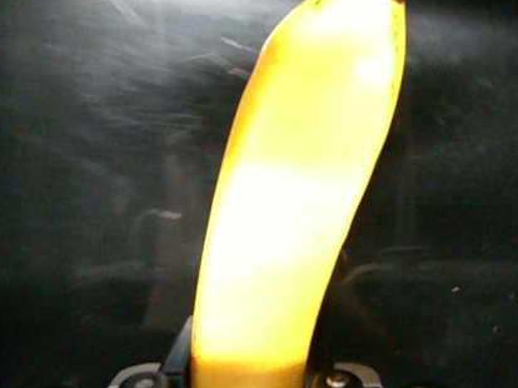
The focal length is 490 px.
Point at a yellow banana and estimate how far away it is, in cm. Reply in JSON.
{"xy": [315, 108], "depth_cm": 10.5}
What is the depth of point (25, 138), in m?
0.183
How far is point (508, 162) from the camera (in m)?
0.174
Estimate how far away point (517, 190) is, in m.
0.178
